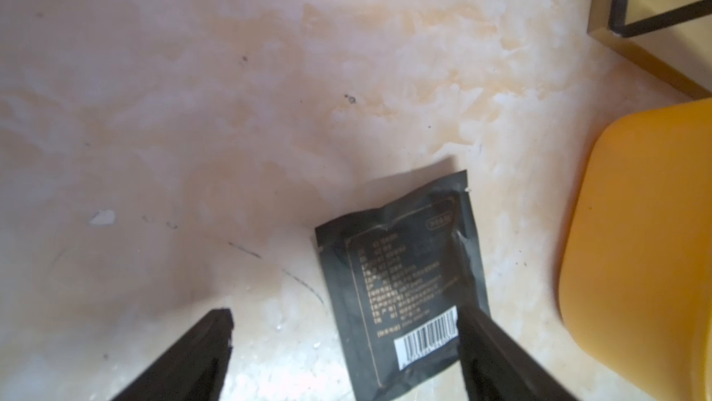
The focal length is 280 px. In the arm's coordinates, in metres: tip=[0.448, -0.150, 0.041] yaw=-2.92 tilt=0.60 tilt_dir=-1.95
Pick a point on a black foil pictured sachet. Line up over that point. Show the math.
Black foil pictured sachet: at (398, 253)
Where the gripper would land: (319, 290)
Error right in the image ≈ 0.036 m
Error up in the image ≈ 0.013 m
Image right, in the arm's axes = (cos(yaw), sin(yaw)) = (cos(-2.92), sin(-2.92)) = (-0.976, -0.220)
Image up, in the arm's axes = (-sin(yaw), cos(yaw)) = (0.220, -0.976)
Move = error right · image right + error up · image up = 0.036 · (-0.976, -0.220) + 0.013 · (0.220, -0.976) = (-0.032, -0.021) m
Target = tip + move = (0.448, -0.150) + (-0.032, -0.021) = (0.416, -0.171) m
Distance to move = √((-0.032)² + (-0.021)²) = 0.038 m
Already lined up (within 0.02 m)? 0.038 ≥ 0.02, so no
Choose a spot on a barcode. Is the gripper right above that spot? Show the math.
Barcode: at (437, 331)
Where the gripper would land: (319, 290)
Error right in the image ≈ 0.058 m
Error up in the image ≈ -0.025 m
Image right, in the arm's axes = (cos(yaw), sin(yaw)) = (cos(-2.92), sin(-2.92)) = (-0.976, -0.220)
Image up, in the arm's axes = (-sin(yaw), cos(yaw)) = (0.220, -0.976)
Move = error right · image right + error up · image up = 0.058 · (-0.976, -0.220) + (-0.025) · (0.220, -0.976) = (-0.062, 0.012) m
Target = tip + move = (0.448, -0.150) + (-0.062, 0.012) = (0.386, -0.138) m
Distance to move = √((-0.062)² + 0.012²) = 0.063 m
Lined up (within 0.02 m)? 0.063 ≥ 0.02, so no
